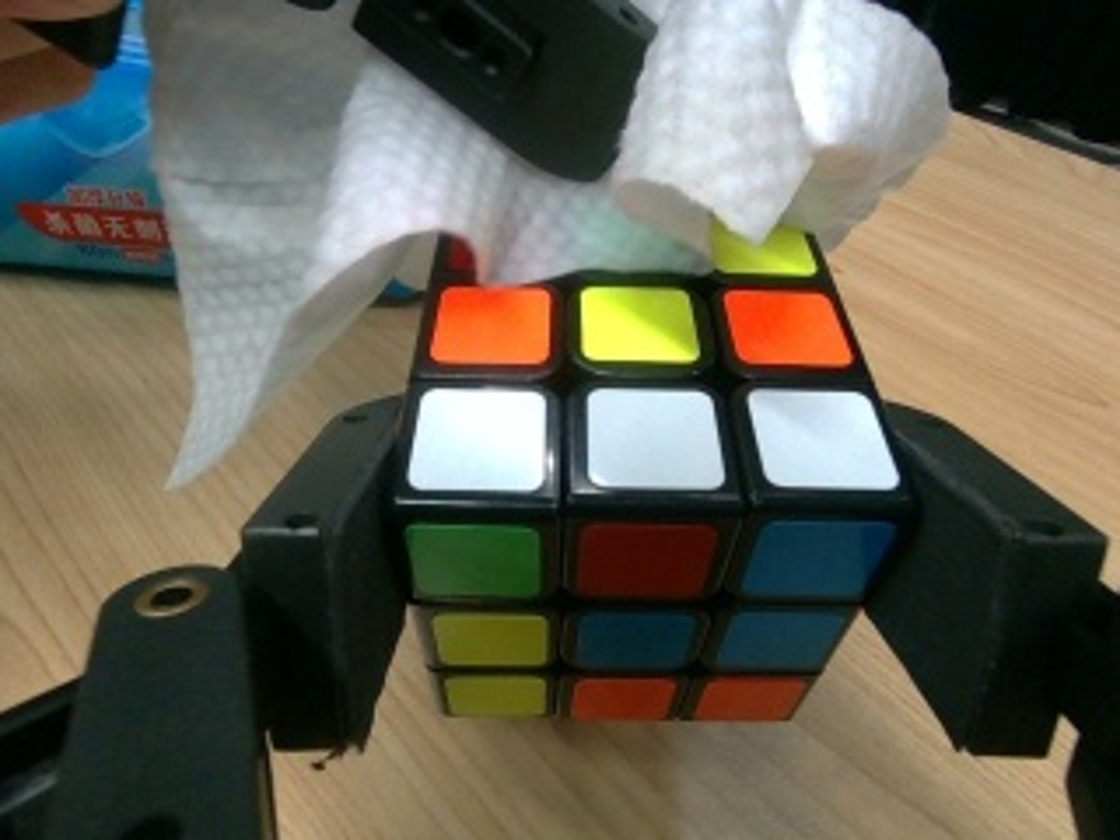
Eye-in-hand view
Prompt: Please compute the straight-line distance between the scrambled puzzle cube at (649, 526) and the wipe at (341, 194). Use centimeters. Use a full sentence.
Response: Measured in 3D, the distance from the scrambled puzzle cube to the wipe is 6.2 centimeters.

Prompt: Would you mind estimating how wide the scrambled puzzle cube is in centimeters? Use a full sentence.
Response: The width of the scrambled puzzle cube is 5.4 centimeters.

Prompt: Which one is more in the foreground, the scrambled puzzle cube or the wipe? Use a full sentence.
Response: Between the scrambled puzzle cube and the wipe, the one more in the foreground is the scrambled puzzle cube.

